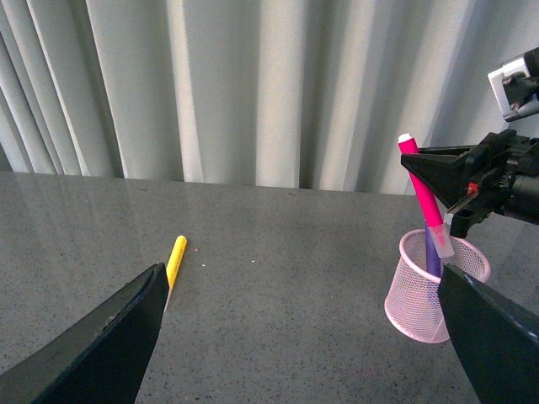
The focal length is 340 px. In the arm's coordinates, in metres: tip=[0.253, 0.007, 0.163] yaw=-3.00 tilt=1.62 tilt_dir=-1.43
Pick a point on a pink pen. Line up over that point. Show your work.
Pink pen: pixel (407, 142)
Going straight down, the gripper lands: below the picture
Error right in the picture ≈ 0.111 m
Error up in the picture ≈ 0.201 m
Picture right, in the arm's axes = (cos(yaw), sin(yaw)) = (cos(-3.00), sin(-3.00)) = (-0.990, -0.141)
Picture up, in the arm's axes = (-sin(yaw), cos(yaw)) = (0.141, -0.990)
Move = error right × picture right + error up × picture up = 0.111 × (-0.990, -0.141) + 0.201 × (0.141, -0.990) = (-0.082, -0.215) m
Goal = tip + move = (0.253, 0.007) + (-0.082, -0.215) = (0.171, -0.208) m
Distance to move = √((-0.082)² + (-0.215)²) = 0.230 m
Lined up before moving (within 0.02 m)? 0.230 ≥ 0.02, so no
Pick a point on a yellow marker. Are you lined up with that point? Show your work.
Yellow marker: pixel (173, 267)
Going straight down, the gripper lands: below the picture
Error right in the picture ≈ -0.130 m
Error up in the picture ≈ 0.277 m
Picture right, in the arm's axes = (cos(yaw), sin(yaw)) = (cos(-3.00), sin(-3.00)) = (-0.990, -0.141)
Picture up, in the arm's axes = (-sin(yaw), cos(yaw)) = (0.141, -0.990)
Move = error right × picture right + error up × picture up = -0.130 × (-0.990, -0.141) + 0.277 × (0.141, -0.990) = (0.168, -0.256) m
Goal = tip + move = (0.253, 0.007) + (0.168, -0.256) = (0.421, -0.249) m
Distance to move = √(0.168² + (-0.256)²) = 0.306 m
Lined up (within 0.02 m)? 0.306 ≥ 0.02, so no
